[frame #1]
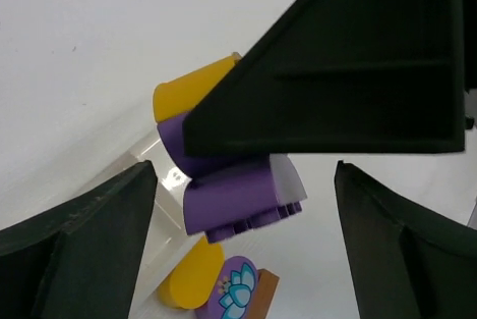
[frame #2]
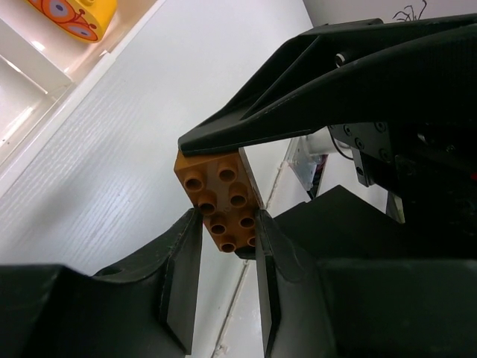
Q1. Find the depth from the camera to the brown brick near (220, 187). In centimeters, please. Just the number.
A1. 14

